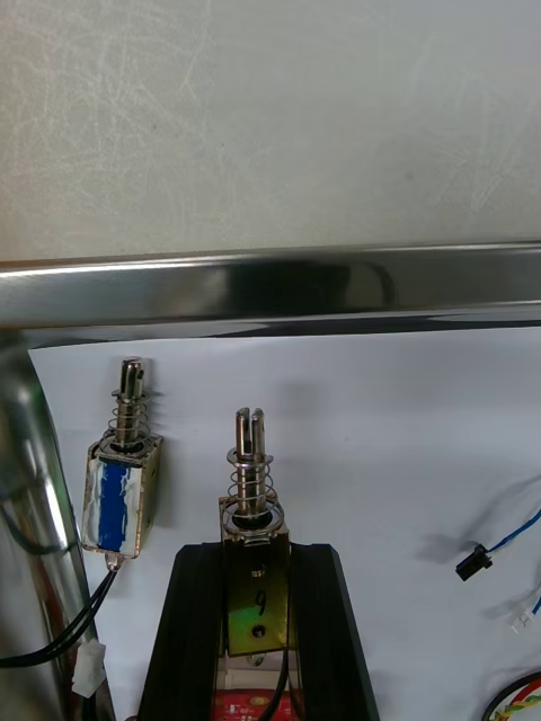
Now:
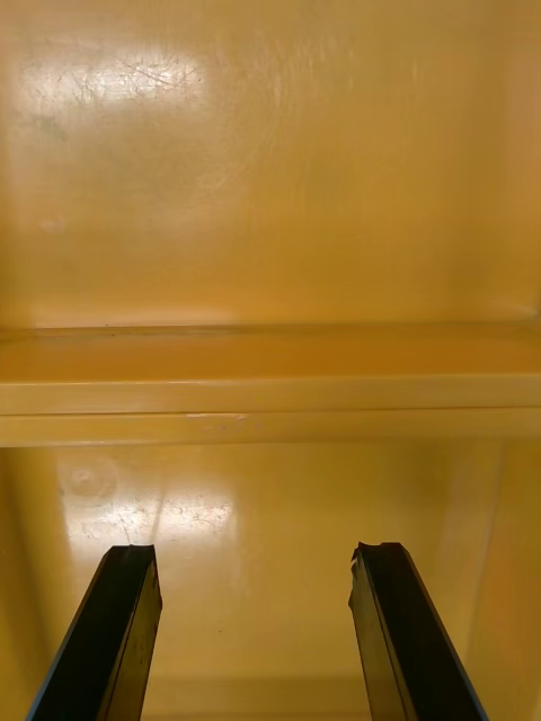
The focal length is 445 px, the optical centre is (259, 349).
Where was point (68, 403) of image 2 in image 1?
out of view
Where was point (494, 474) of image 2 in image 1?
out of view
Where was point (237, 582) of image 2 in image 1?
out of view
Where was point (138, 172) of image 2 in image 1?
out of view
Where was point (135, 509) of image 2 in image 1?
out of view
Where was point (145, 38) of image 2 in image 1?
out of view
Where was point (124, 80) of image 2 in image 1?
out of view
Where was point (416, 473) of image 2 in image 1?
out of view
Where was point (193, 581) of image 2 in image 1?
out of view
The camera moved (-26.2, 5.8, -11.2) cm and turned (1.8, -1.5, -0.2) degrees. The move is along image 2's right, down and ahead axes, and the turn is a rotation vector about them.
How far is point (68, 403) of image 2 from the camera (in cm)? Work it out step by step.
Match in image 1: out of view, so can't triangulate
Depth ≈ 18.2 cm
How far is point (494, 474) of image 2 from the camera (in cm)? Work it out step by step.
Match in image 1: out of view, so can't triangulate
Depth ≈ 26.7 cm
